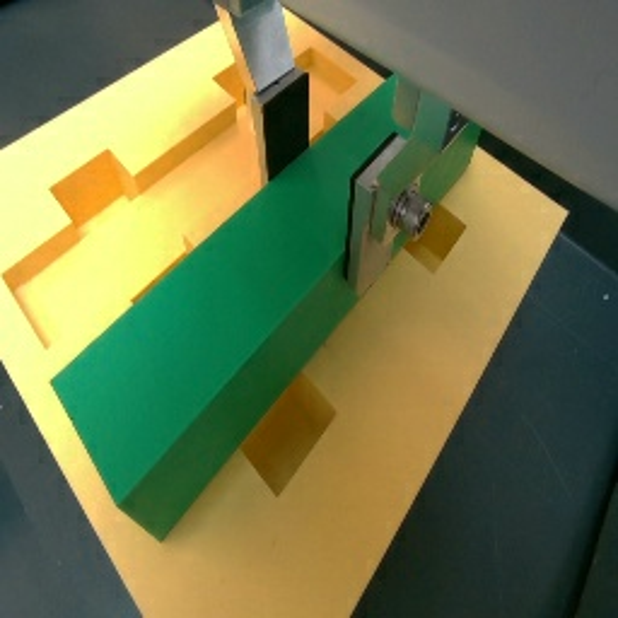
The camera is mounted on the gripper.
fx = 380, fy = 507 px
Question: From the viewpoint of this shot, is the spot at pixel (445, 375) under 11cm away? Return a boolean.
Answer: false

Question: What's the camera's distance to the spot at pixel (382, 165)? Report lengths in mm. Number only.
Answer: 107

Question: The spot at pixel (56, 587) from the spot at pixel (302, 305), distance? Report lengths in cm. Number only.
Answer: 14.5

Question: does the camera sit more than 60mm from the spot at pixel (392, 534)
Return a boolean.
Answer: true

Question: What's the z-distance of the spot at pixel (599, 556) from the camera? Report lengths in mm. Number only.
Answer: 169

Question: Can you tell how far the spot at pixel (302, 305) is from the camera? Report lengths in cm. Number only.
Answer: 12.0

